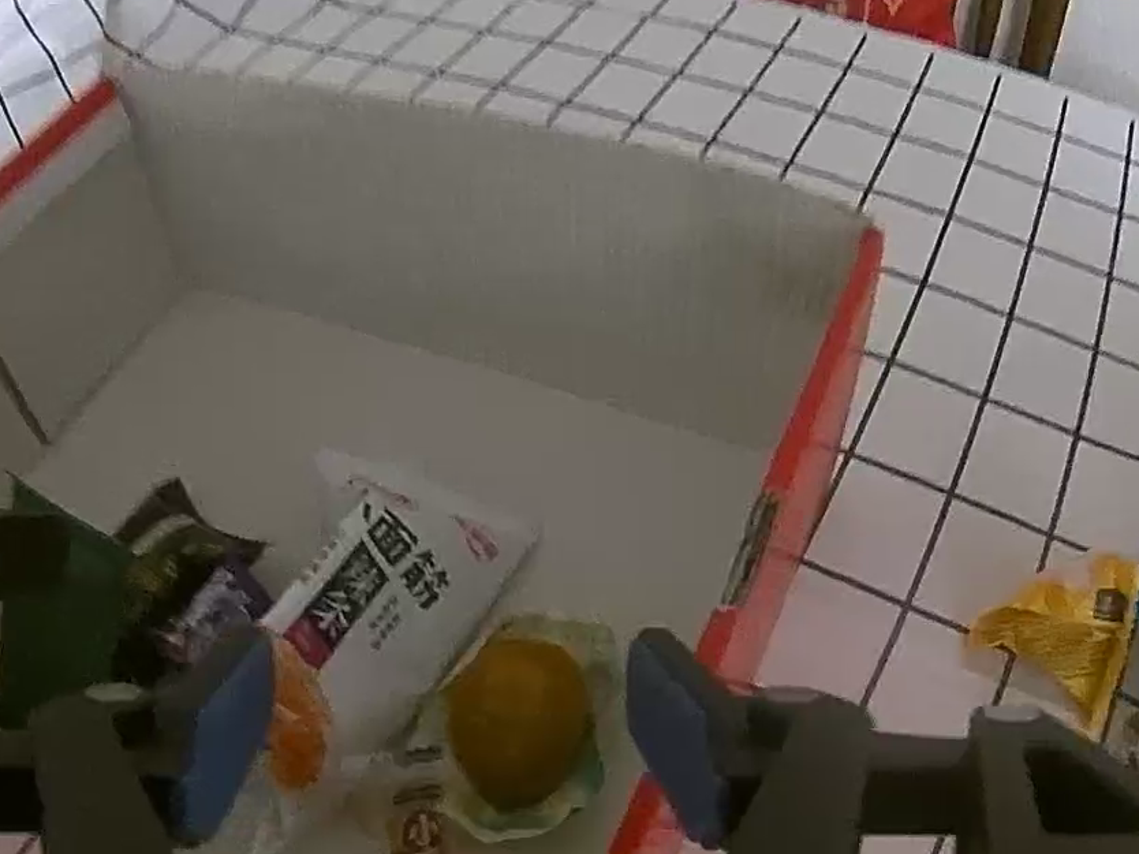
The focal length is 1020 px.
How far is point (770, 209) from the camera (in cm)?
25.9
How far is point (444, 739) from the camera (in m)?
0.27
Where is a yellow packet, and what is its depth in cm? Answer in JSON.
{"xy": [1078, 631], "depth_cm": 24.0}
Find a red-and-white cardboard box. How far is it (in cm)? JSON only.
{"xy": [213, 280], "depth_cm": 41.2}
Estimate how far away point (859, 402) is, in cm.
34.1
